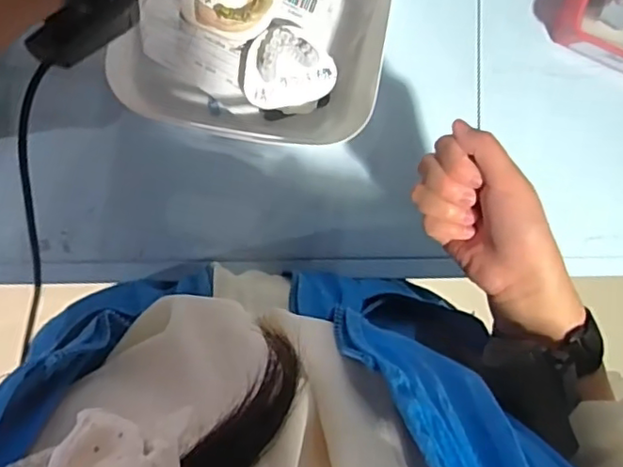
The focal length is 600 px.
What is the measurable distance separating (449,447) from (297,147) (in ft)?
1.220

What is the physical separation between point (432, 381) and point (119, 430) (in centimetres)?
13.3

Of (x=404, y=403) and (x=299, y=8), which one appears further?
(x=299, y=8)

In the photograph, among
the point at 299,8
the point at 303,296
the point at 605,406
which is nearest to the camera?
the point at 605,406

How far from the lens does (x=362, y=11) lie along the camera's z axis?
0.512 meters

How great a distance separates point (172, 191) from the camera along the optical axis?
551 millimetres

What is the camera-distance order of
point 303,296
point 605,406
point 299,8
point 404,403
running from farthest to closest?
point 299,8 → point 303,296 → point 605,406 → point 404,403

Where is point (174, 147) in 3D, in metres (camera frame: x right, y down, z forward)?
(-0.125, -0.082, 0.547)

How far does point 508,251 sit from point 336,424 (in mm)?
191

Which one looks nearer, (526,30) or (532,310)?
(532,310)

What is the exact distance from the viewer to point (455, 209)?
401mm

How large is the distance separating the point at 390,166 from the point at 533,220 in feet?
0.702

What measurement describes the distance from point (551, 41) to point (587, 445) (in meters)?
0.387

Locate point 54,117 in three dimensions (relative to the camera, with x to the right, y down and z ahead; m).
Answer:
(-0.226, -0.104, 0.522)

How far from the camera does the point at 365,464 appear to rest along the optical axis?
0.230 metres

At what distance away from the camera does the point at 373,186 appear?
1.876 ft

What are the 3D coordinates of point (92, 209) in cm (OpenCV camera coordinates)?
(-19.4, -2.5, 54.1)

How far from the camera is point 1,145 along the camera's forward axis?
0.516 metres

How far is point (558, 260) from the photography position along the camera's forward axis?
37.8 cm

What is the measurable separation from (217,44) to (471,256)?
0.955ft

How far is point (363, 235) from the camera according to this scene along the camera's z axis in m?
0.581

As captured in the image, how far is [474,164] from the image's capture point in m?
0.384

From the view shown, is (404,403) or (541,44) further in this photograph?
(541,44)
